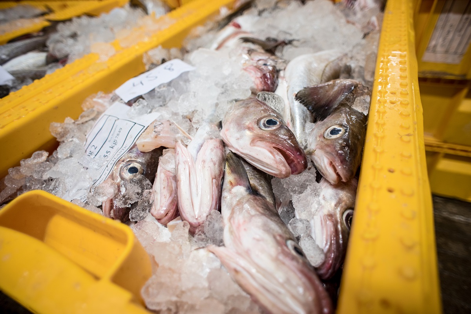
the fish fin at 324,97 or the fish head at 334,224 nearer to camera the fish head
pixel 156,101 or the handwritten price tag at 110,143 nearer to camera the handwritten price tag at 110,143
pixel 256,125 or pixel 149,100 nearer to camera pixel 256,125
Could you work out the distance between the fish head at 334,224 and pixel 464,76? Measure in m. 0.624 m
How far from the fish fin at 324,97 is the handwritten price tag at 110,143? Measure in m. 0.365 m
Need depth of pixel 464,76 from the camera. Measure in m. 0.682 m
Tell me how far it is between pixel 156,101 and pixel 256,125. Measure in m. 0.251 m
